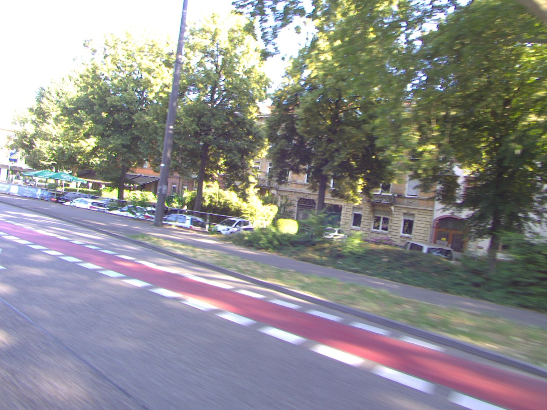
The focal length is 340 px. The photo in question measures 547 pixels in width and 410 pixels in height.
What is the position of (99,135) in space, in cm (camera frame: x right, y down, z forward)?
(-1601, -615, 3244)

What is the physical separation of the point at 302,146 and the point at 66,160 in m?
21.1

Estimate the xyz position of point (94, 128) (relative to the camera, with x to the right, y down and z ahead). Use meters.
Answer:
(-15.32, -6.35, 30.30)

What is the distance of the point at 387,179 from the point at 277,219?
17610mm

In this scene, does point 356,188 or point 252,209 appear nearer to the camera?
point 356,188

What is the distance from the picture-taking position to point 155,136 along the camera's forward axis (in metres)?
27.1

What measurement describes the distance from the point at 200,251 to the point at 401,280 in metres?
5.61

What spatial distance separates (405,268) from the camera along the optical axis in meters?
8.98

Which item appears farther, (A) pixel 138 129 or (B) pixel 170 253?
(A) pixel 138 129

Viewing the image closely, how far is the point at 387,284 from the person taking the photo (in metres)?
8.06

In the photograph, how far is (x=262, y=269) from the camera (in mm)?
8375

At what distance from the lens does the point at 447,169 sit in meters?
18.7

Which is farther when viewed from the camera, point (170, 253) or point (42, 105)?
point (42, 105)

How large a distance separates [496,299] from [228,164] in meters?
24.3

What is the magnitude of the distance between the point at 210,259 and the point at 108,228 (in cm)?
661

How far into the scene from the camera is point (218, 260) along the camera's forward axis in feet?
29.2

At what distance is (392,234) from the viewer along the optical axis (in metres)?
32.0

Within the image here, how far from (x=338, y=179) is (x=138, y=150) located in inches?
714

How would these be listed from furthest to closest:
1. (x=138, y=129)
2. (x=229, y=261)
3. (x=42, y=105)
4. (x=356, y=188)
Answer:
(x=42, y=105), (x=138, y=129), (x=356, y=188), (x=229, y=261)

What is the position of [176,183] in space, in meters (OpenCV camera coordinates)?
(-13.65, -2.90, 48.79)

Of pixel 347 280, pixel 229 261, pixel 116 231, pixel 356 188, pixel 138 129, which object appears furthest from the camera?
pixel 138 129

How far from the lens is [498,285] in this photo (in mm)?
7443

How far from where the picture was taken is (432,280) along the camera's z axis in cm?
816
